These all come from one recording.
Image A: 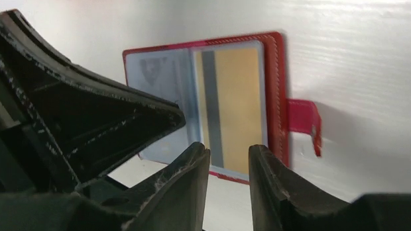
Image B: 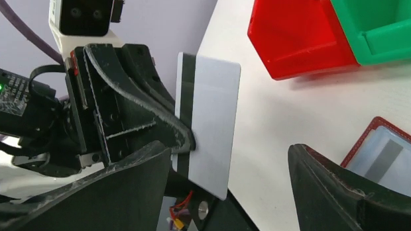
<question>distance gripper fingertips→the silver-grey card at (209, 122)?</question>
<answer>35 mm</answer>
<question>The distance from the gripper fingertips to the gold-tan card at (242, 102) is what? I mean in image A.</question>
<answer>53 mm</answer>
